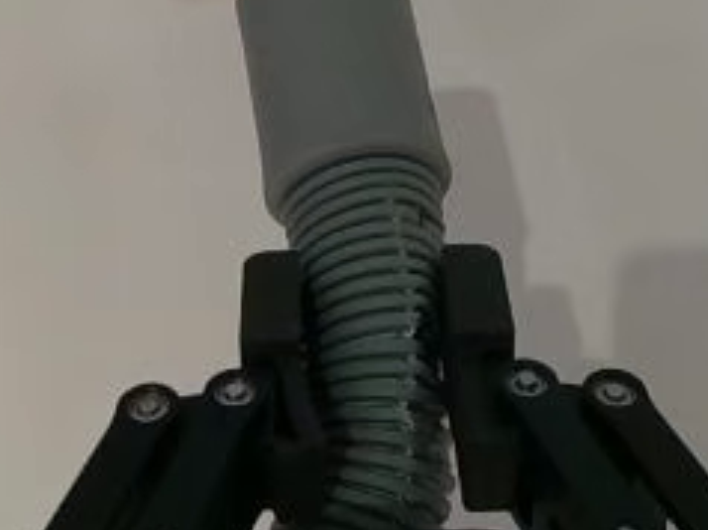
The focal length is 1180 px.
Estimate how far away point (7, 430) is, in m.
0.294
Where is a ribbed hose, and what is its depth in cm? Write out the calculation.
Pixel: (364, 212)
Endpoints: (311, 345), (436, 341)
Apparent size = √((436 - 311)² + (345 - 341)²) = 125 px
True size ≈ 1.8 cm
Distance = focal length × true size / apparent size = 1180 × 1.8 / 125 = 17.0 cm
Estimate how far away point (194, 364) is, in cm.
29.8
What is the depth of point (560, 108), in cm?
35.1
